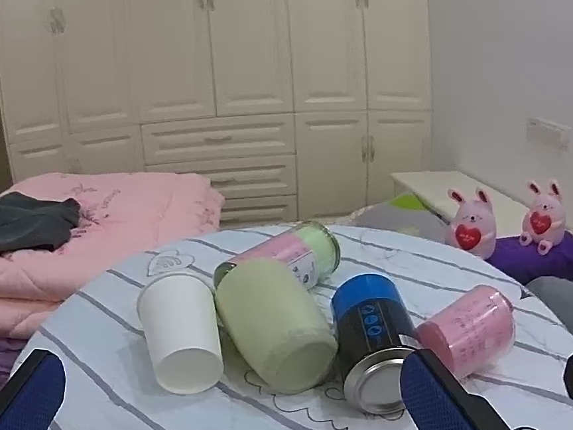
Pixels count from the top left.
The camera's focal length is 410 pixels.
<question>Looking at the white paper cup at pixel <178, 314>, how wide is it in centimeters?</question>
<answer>~5.8 centimeters.</answer>
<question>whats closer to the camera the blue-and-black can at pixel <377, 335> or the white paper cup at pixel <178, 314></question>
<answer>The blue-and-black can.</answer>
